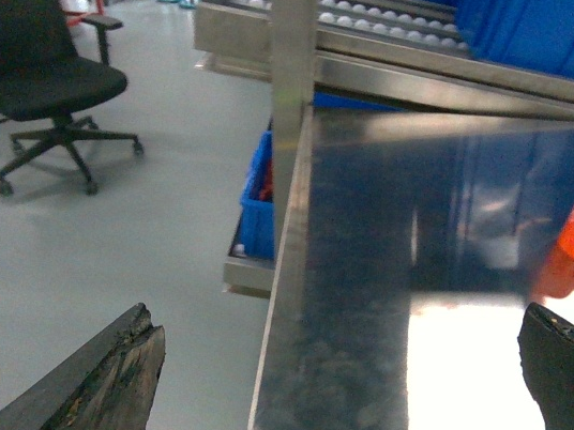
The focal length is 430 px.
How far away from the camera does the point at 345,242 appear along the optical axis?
1.389ft

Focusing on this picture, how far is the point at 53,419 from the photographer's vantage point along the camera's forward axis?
6.5 cm

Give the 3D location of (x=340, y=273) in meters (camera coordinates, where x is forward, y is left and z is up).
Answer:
(0.387, -0.047, -0.053)

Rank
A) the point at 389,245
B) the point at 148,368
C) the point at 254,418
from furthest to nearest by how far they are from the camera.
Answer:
the point at 389,245, the point at 254,418, the point at 148,368

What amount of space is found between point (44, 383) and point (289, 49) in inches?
24.96

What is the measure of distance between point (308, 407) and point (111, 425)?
22.5 cm

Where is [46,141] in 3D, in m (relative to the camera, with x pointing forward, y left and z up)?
(1.974, 1.072, 0.327)

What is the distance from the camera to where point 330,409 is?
28.1cm

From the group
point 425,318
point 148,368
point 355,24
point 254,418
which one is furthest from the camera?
point 355,24

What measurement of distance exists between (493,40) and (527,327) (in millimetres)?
754

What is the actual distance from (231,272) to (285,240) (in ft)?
2.055

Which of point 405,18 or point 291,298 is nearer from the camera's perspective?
point 291,298

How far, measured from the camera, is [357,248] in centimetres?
41.6

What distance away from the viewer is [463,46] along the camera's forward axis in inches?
34.09

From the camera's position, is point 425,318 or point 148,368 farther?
point 425,318

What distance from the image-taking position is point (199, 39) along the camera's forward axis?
2.257 ft

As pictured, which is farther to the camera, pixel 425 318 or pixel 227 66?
pixel 227 66

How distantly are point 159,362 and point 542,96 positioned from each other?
2.539 ft

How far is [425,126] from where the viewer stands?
0.637 m

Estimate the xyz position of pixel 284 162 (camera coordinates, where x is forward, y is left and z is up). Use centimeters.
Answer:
(76.8, 0.5, 9.3)

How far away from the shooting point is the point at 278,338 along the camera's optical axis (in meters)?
0.328

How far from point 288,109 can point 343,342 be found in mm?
466

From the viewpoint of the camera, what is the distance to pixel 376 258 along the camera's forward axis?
0.404 m
